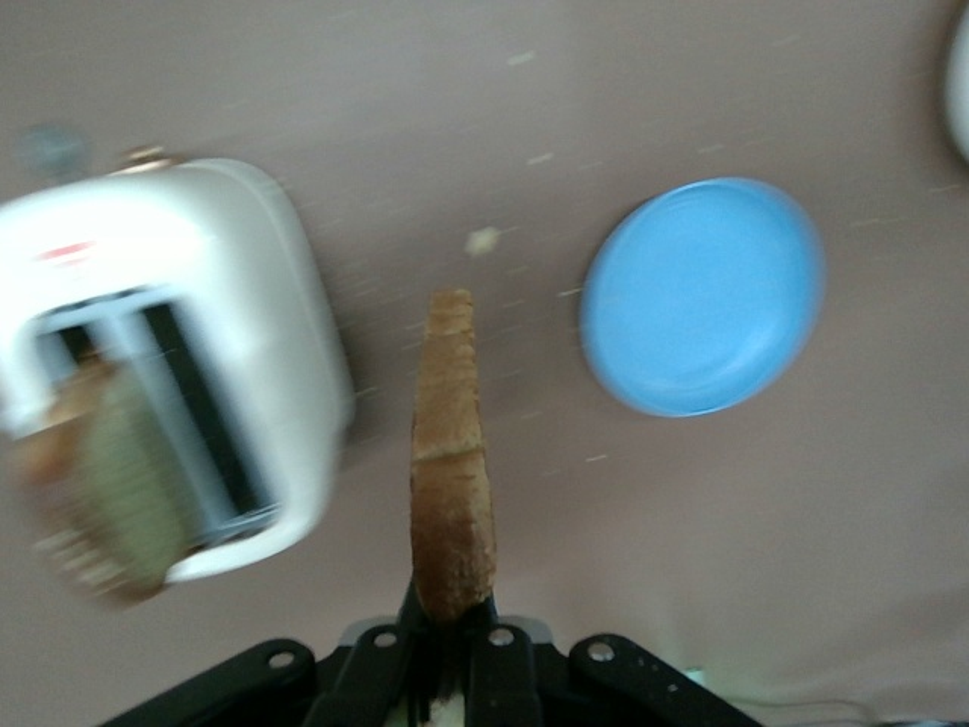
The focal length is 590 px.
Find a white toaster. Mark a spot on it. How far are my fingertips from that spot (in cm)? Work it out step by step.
Where the fingertips would meet: at (452, 592), depth ≈ 16.4 cm
White toaster: at (176, 268), depth ≈ 27.8 cm
Forward = object depth − fingertip depth = 27.8 − 16.4 = 11.4 cm
Right of the fingertips ≈ -13.9 cm
Down from the fingertips ≈ -11.0 cm
Distance = √(forward² + right² + down²) = √(11.4² + (-13.9)² + (-11.0)²) = 21.1 cm
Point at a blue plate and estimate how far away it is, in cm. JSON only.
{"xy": [704, 288], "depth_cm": 49.4}
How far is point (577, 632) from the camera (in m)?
0.615
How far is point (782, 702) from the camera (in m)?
0.705
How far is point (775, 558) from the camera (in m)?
0.622
